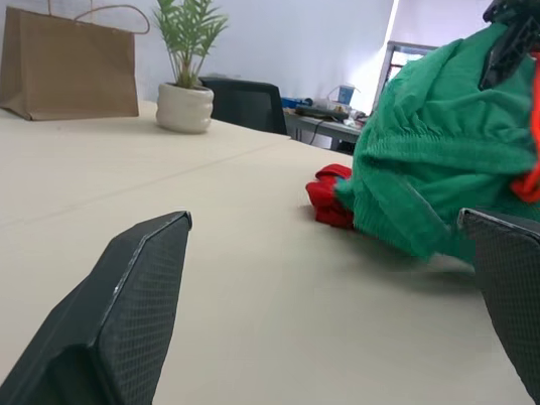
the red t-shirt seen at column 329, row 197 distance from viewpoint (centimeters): 42
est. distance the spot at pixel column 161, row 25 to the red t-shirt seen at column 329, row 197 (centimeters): 51
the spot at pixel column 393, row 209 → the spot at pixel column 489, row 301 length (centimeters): 24
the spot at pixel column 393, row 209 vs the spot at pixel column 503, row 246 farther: spot at pixel column 393, row 209
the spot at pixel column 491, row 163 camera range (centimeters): 30
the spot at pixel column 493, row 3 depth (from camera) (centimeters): 34
